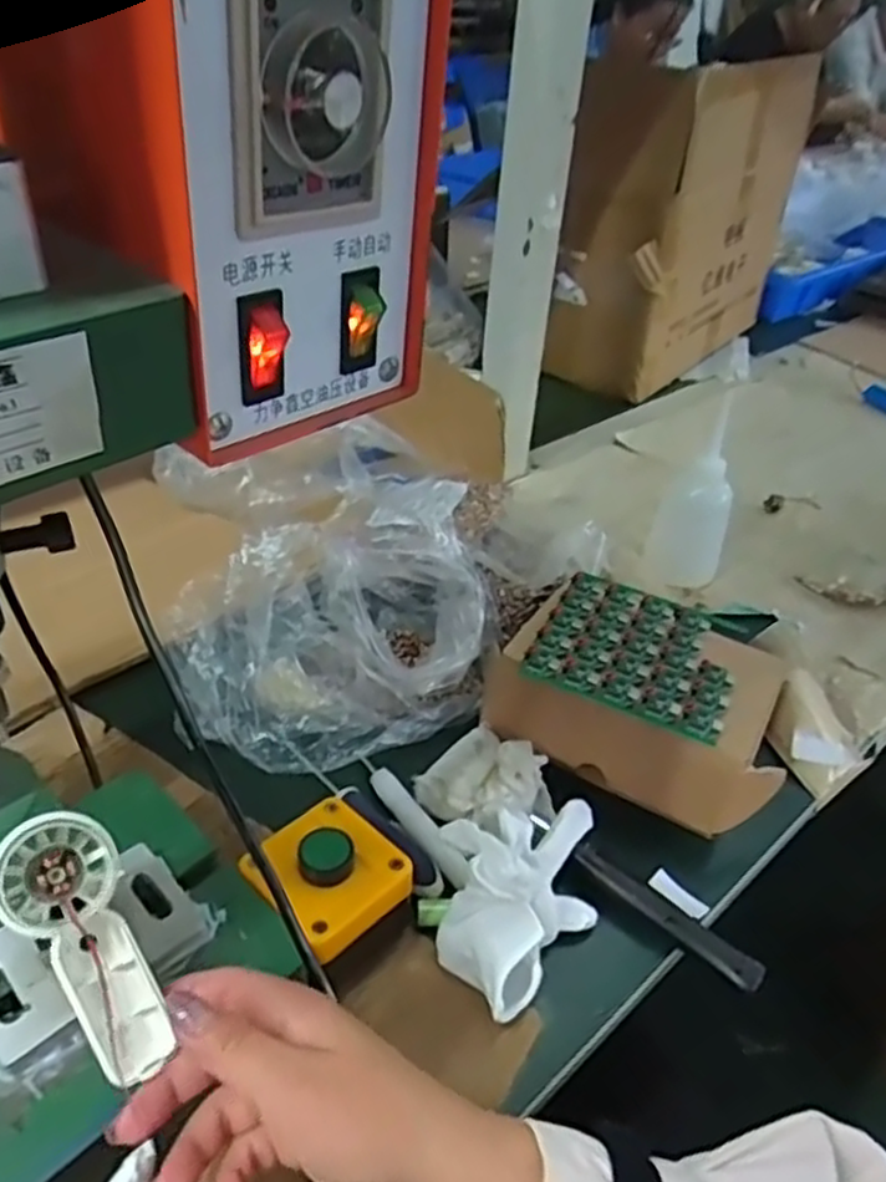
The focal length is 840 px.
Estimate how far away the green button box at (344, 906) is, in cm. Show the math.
Edge pixels: (281, 827), (382, 957)
Physical size ≈ 8.7 cm
Size in pixels = √((382 - 281)² + (957 - 827)²) = 165 px
Distance = focal length × physical size / size in pixels = 840 × 8.7 / 165 = 44.3 cm
